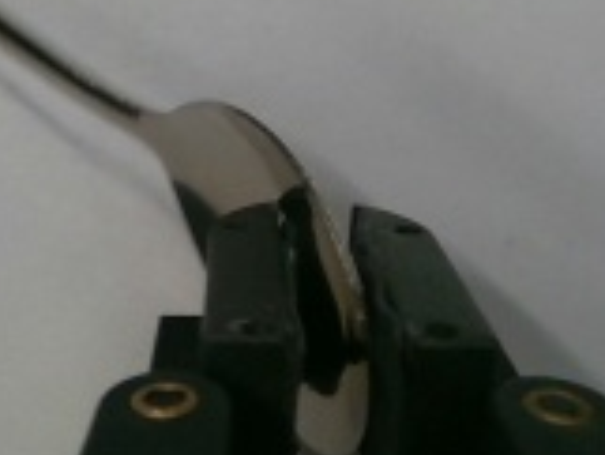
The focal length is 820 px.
In terms of distance to the camera, which is greater: the spot at (99, 250) or the spot at (189, 419)?
=> The spot at (99, 250) is deeper.
In terms of distance to the camera, which is greater: the spot at (99, 24) or the spot at (430, 389)?
=> The spot at (99, 24) is deeper.
In terms of distance to the camera, which is greater: the spot at (531, 189) or the spot at (264, 325)?
=> The spot at (531, 189) is deeper.
Does the spot at (347, 141) fall at a range of less than 0.3 m from the camera? Return a boolean.
=> True
How far is the spot at (531, 189) located from the spot at (99, 250)?
=> Close to 0.065 m.
Measure the straight-line distance from the spot at (430, 389) to the spot at (264, 325).
=> approx 0.016 m
Work out how far the spot at (99, 24) is from the spot at (347, 141).
=> Approximately 0.047 m.
